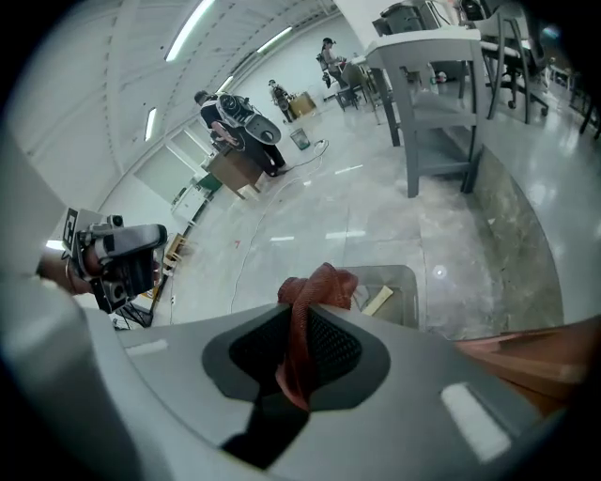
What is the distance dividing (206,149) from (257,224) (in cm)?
532.4

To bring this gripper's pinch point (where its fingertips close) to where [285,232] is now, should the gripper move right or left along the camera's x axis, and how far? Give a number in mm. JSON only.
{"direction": "left", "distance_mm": 115}

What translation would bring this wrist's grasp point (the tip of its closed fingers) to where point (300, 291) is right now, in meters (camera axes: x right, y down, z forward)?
(0.007, -0.006, 0.006)

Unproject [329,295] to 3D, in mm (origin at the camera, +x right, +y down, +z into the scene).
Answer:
(24, 51, 112)

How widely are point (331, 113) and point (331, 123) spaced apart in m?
0.837

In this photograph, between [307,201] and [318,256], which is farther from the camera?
[307,201]

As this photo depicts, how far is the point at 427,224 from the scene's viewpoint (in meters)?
0.585

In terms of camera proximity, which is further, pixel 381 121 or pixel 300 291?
pixel 381 121

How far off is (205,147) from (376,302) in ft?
21.640

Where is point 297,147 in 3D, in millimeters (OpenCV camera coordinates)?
(-61, -1490, 2193)

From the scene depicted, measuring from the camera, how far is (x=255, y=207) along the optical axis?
175.9cm

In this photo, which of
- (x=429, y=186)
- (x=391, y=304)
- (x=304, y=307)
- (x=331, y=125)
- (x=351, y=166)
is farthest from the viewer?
(x=331, y=125)

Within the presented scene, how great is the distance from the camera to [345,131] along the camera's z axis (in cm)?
164.2

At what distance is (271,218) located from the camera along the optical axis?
1.390 meters

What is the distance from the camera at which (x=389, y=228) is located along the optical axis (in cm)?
70.0

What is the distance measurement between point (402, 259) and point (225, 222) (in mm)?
2320

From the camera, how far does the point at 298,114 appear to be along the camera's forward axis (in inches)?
153.34

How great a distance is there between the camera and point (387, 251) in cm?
65.0

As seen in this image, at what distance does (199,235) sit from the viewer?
2.793 metres

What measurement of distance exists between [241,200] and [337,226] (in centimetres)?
186.8

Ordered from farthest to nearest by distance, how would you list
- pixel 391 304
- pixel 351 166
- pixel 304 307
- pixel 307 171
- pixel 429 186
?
pixel 307 171
pixel 351 166
pixel 429 186
pixel 391 304
pixel 304 307

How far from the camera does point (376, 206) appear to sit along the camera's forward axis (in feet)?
2.676

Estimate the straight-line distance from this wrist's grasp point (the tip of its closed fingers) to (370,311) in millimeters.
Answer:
609

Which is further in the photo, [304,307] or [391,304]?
[391,304]

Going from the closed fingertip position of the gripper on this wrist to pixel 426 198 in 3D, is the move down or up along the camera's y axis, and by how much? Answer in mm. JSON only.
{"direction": "up", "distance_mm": 257}

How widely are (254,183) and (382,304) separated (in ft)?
6.440

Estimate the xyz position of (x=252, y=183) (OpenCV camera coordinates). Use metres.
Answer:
(-0.675, -0.704, 1.848)
